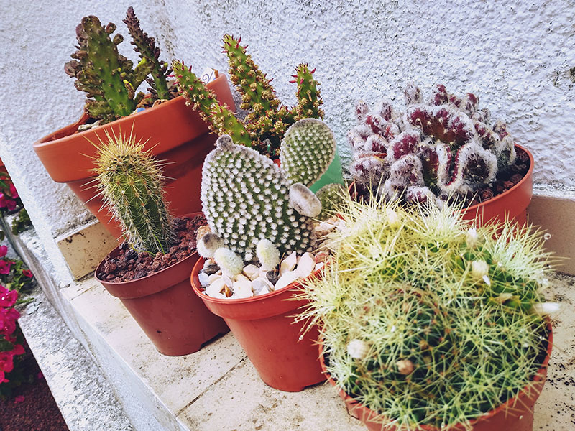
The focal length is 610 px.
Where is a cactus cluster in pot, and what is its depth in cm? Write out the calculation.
Position in the image: (265, 206)
Edges: (218, 295), (311, 118)
Apparent size = sqrt((311 - 218)**2 + (295 - 118)**2) = 200 px
True size ~ 12.5 cm
Distance from the camera = focal length * true size / apparent size = 610 * 12.5 / 200 = 38.1 cm
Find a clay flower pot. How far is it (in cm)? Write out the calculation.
Position in the image: (159, 136)
Edges: (47, 169), (216, 136)
Apparent size = sqrt((216 - 47)**2 + (169 - 136)**2) = 172 px
True size ~ 14.0 cm
Distance from the camera = focal length * true size / apparent size = 610 * 14.0 / 172 = 49.7 cm
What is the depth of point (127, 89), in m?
0.496
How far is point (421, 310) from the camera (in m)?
0.270
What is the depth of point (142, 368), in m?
0.462
